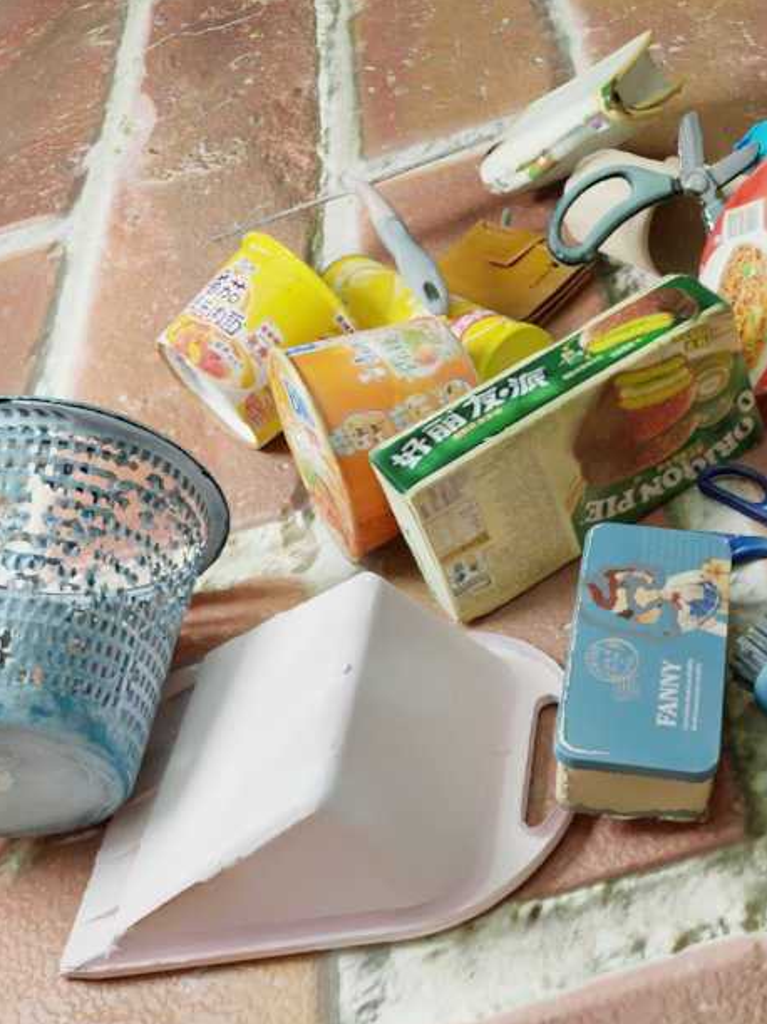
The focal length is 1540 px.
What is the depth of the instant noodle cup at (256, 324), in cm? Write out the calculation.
Opposite edges: (314, 270), (202, 402)
True span ~ 12.7 cm
Apparent span = sqrt((314 - 202)**2 + (402 - 270)**2) = 173 px
Depth = focal length * true span / apparent span = 1540 * 12.7 / 173 = 113.1 cm
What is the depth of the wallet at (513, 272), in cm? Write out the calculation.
Opposite edges: (465, 234), (562, 310)
True span ~ 9.7 cm
Apparent span = sqrt((562 - 465)**2 + (310 - 234)**2) = 123 px
Depth = focal length * true span / apparent span = 1540 * 9.7 / 123 = 121.4 cm
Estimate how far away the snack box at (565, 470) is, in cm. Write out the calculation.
Opposite edges: (407, 545), (741, 342)
True span ~ 24.5 cm
Apparent span = sqrt((741 - 407)**2 + (545 - 342)**2) = 391 px
Depth = focal length * true span / apparent span = 1540 * 24.5 / 391 = 96.5 cm
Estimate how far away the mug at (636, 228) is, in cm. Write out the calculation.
Opposite edges: (674, 157), (653, 279)
True span ~ 9.6 cm
Apparent span = sqrt((674 - 653)**2 + (279 - 157)**2) = 124 px
Depth = focal length * true span / apparent span = 1540 * 9.6 / 124 = 119.2 cm
